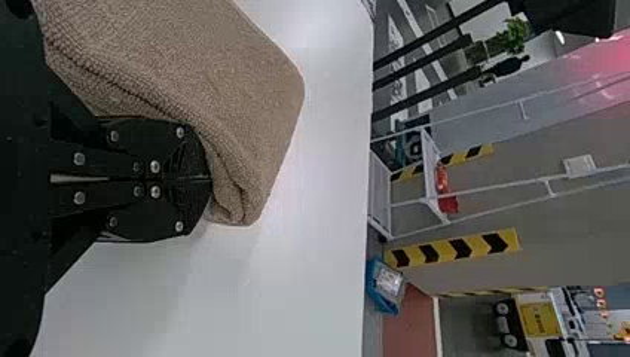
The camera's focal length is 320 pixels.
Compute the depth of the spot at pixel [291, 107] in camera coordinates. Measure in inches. 12
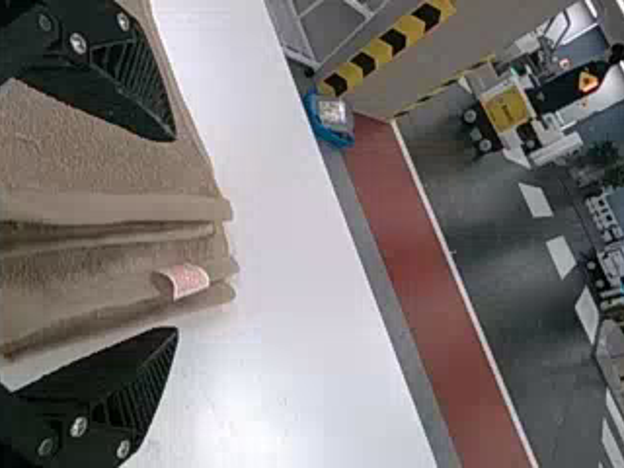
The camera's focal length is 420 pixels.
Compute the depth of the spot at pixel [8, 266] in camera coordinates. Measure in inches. 8
